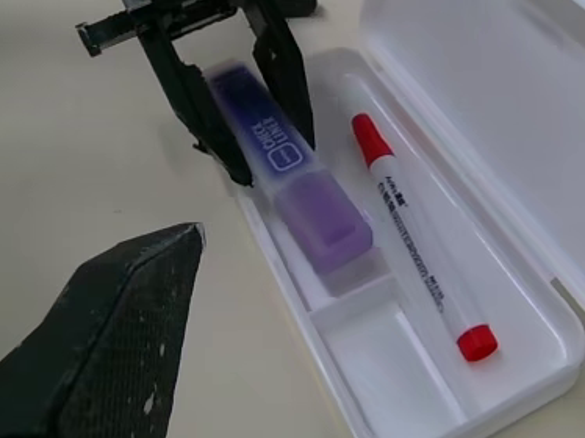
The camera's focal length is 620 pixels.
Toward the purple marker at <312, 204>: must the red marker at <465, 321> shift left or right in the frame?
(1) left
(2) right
(1)
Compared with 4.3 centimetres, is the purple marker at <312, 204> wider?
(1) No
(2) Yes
(1)
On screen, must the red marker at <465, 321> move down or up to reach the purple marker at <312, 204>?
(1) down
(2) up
(2)
